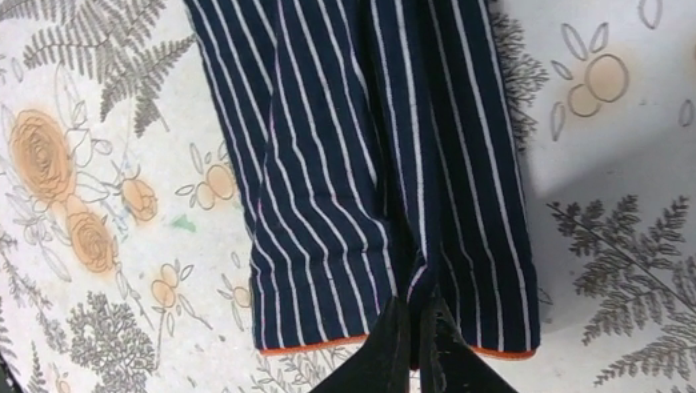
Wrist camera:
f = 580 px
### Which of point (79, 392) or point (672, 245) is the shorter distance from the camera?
Point (672, 245)

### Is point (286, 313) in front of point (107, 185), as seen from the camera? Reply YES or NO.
YES

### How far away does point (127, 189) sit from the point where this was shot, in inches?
Approximately 9.4 inches

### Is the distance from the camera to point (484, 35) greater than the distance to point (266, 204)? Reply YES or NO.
NO

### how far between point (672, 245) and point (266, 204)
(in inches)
Approximately 4.8 inches

